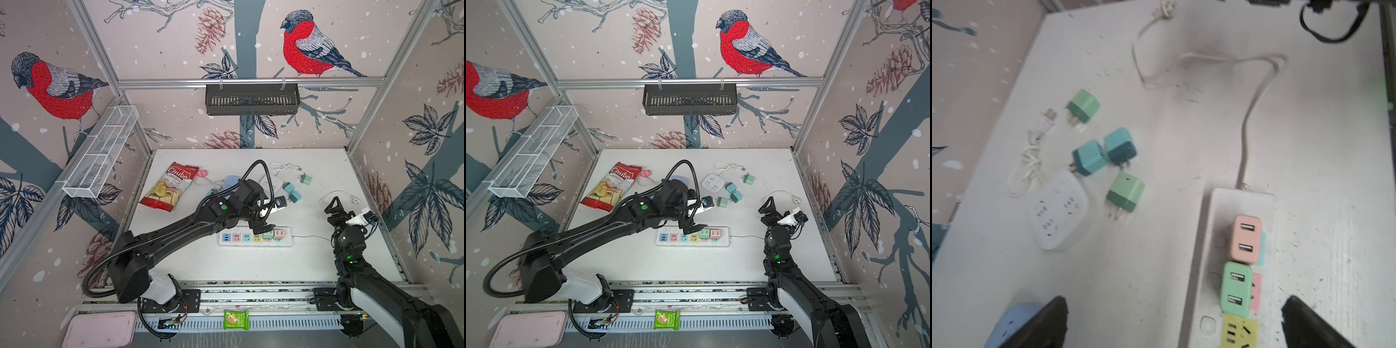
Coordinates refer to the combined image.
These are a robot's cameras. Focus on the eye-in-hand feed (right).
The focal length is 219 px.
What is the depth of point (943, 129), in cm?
43.8
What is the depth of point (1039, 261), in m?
0.348
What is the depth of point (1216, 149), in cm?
32.5
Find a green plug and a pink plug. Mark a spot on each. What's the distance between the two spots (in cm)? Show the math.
Green plug: pixel (1235, 287), depth ≈ 19.6 cm
Pink plug: pixel (1246, 238), depth ≈ 20.6 cm
Difference in the image plane ≈ 4.1 cm
Depth difference = 20.6 - 19.6 = 1.0 cm
Straight-line distance = sqrt(difference in the image plane^2 + depth difference^2) = sqrt(4.1^2 + 1.0^2) = 4.2 cm
